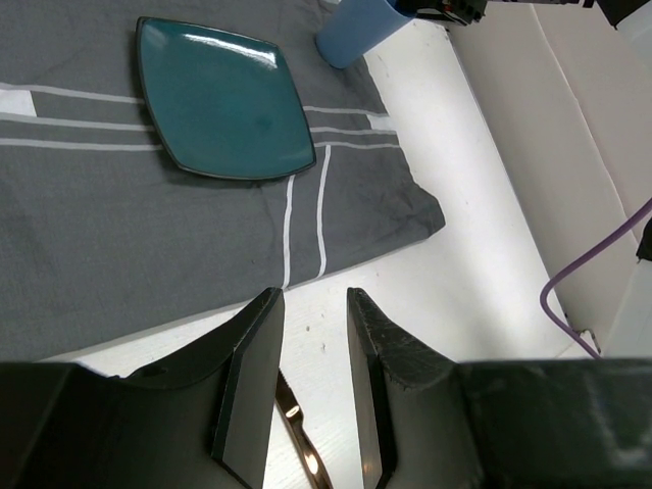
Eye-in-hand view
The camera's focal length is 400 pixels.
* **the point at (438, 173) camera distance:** 65.2 cm
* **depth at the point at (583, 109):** 72.5 cm
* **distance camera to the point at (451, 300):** 57.2 cm
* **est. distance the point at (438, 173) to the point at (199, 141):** 40.2 cm
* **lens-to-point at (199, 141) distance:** 39.4 cm
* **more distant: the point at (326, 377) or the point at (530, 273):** the point at (530, 273)
